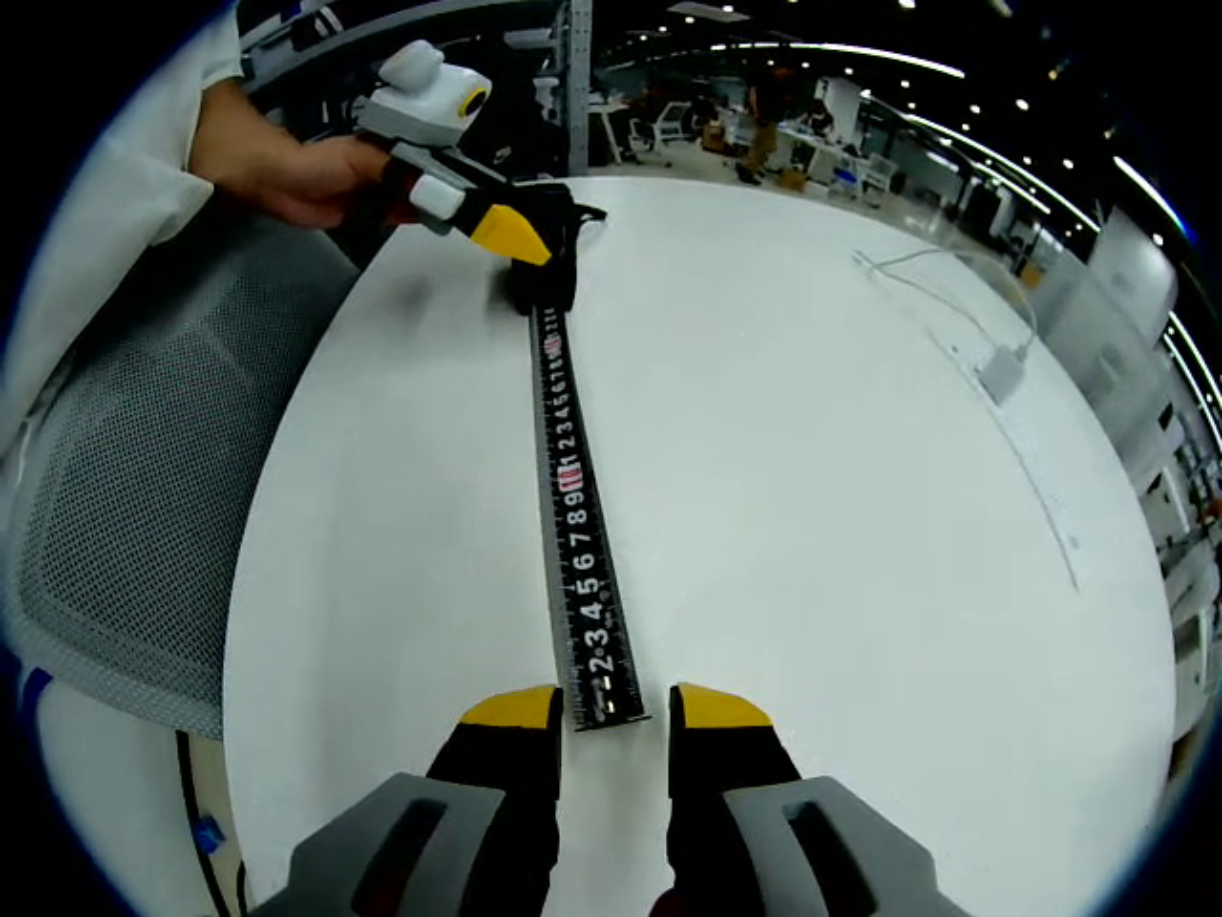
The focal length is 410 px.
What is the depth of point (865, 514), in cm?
18.5
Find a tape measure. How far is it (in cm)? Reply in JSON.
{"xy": [587, 612], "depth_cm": 14.2}
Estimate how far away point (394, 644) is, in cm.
14.0
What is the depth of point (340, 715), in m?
0.119
